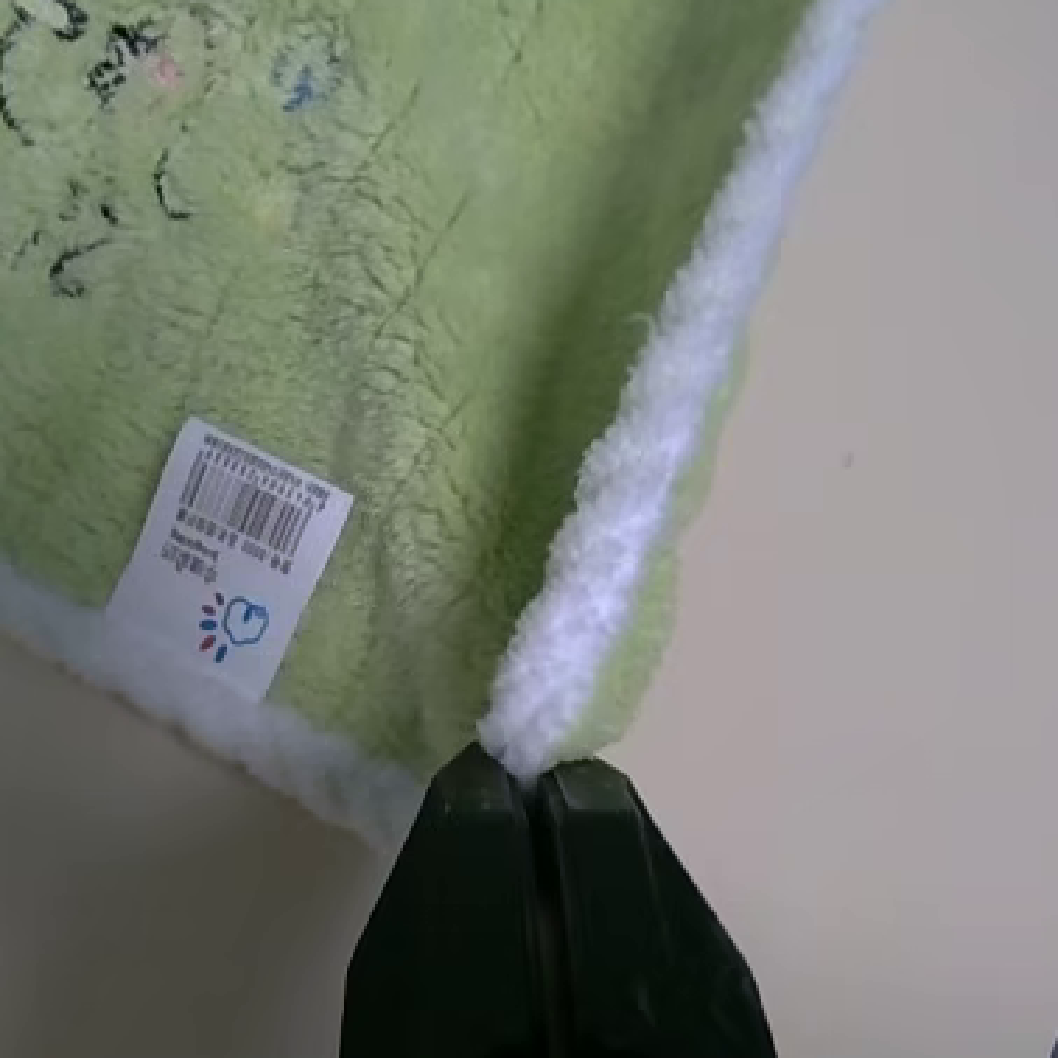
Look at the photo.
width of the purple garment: not in view
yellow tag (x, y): not in the image
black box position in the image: not in this picture
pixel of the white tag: (233, 549)
